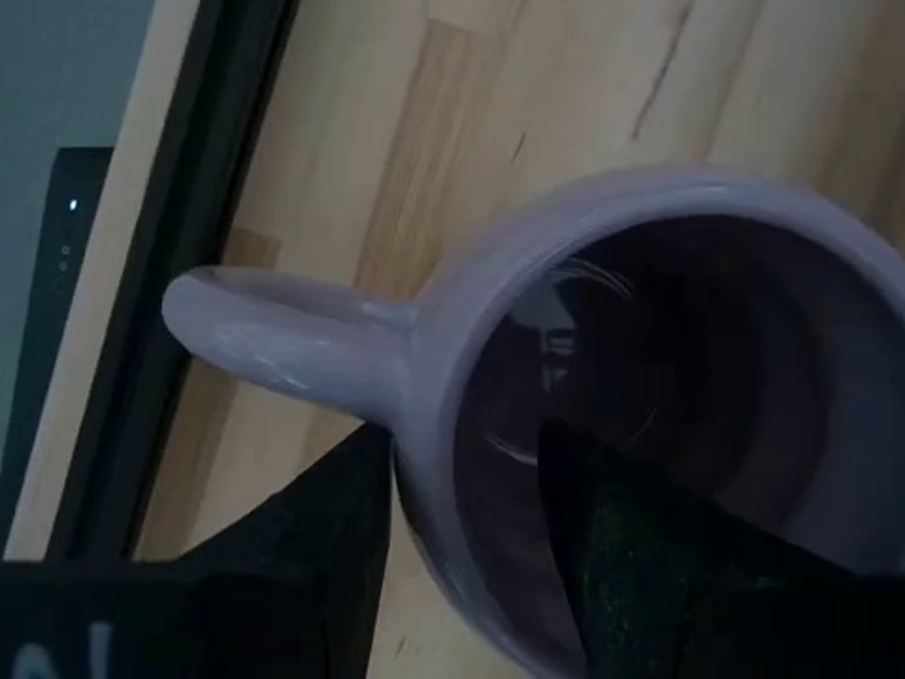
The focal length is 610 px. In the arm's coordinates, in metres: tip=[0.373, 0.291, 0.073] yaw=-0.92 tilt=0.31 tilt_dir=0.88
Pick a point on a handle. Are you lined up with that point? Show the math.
Handle: at (276, 331)
Where the gripper would land: (477, 451)
Gap right in the picture ≈ -0.035 m
Gap up in the picture ≈ 0.022 m
Picture right, in the arm's axes = (cos(yaw), sin(yaw)) = (cos(-0.92), sin(-0.92)) = (0.606, -0.796)
Picture up, in the arm's axes = (-sin(yaw), cos(yaw)) = (0.796, 0.606)
Move = gap right · picture right + gap up · picture up = -0.035 · (0.606, -0.796) + 0.022 · (0.796, 0.606) = (-0.004, 0.041) m
New position = tip + move = (0.373, 0.291) + (-0.004, 0.041) = (0.369, 0.332) m
Length of the move = √((-0.004)² + 0.041²) = 0.041 m
Lined up (within 0.02 m)? 0.041 ≥ 0.02, so no
